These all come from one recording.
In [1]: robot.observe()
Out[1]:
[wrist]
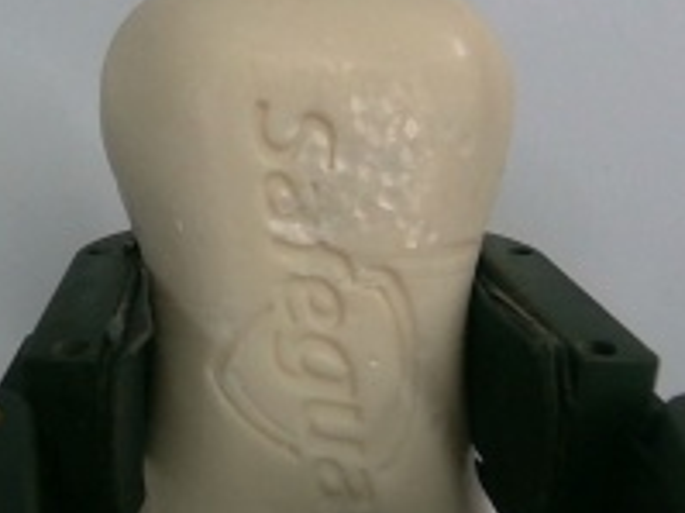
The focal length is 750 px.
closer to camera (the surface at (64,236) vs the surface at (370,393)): the surface at (370,393)
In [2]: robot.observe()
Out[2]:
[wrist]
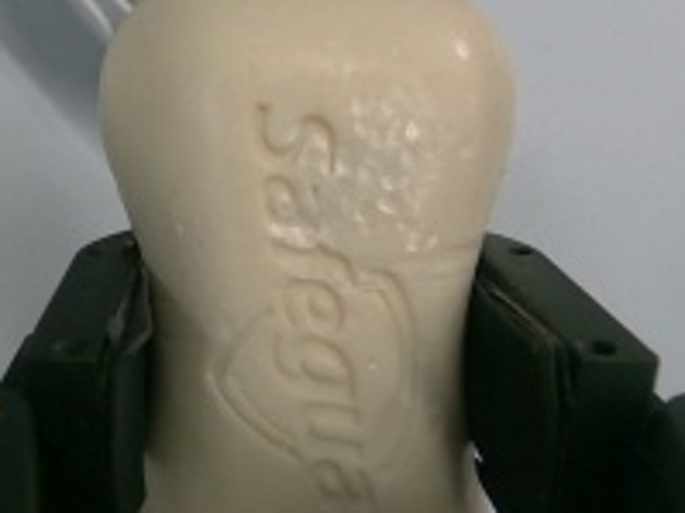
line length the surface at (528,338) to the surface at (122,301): 4.4 centimetres
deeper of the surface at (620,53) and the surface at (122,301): the surface at (620,53)
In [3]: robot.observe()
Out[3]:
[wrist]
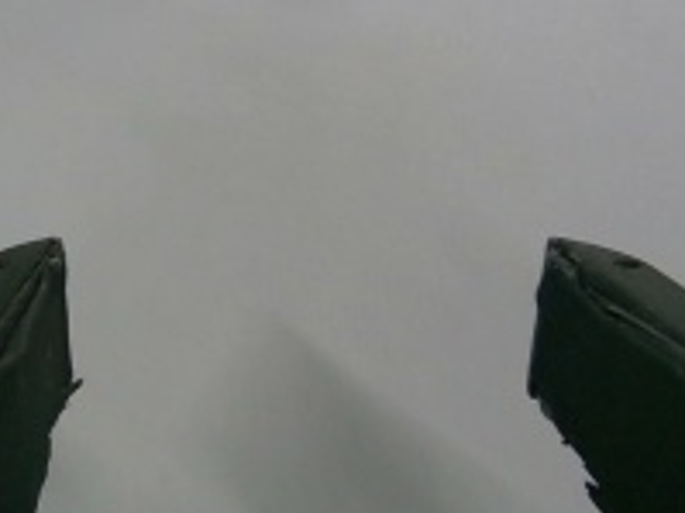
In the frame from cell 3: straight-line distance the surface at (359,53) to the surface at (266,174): 4.3 centimetres
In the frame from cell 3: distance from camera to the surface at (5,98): 16.2 centimetres
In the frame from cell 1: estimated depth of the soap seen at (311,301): 8.2 centimetres
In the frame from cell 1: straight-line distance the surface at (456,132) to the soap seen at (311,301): 2.5 centimetres
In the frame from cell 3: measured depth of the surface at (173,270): 15.1 centimetres
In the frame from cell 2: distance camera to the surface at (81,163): 19.8 centimetres
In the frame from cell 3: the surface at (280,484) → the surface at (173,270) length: 4.7 centimetres
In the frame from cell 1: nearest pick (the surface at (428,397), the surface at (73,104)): the surface at (428,397)
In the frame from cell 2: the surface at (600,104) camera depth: 25.3 centimetres
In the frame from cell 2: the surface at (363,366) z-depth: 8.4 centimetres
